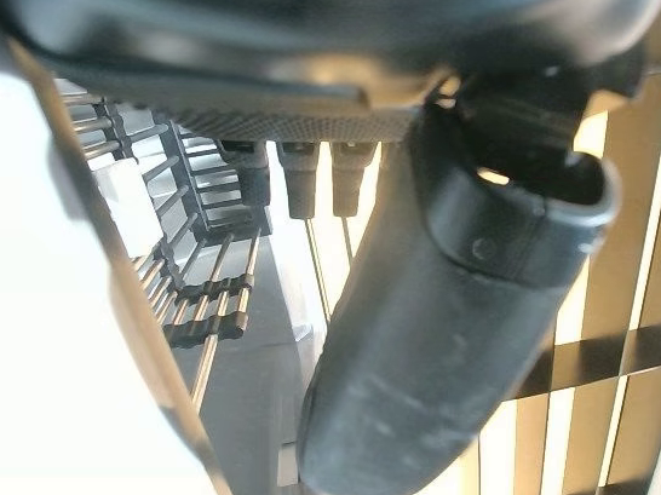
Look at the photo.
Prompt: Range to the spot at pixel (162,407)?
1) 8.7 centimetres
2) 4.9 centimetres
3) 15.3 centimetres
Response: 1

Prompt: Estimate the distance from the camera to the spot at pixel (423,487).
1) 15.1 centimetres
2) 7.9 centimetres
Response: 2

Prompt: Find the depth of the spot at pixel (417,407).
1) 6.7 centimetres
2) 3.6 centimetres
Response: 1

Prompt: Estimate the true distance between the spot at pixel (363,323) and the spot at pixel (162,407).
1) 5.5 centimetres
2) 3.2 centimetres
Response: 1

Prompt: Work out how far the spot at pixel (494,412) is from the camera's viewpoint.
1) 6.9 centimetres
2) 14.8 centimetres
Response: 1

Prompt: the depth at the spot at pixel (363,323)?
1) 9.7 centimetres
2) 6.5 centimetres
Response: 2

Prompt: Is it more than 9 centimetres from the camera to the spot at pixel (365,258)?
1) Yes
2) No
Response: 2

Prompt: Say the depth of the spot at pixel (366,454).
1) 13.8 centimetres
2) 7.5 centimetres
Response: 2

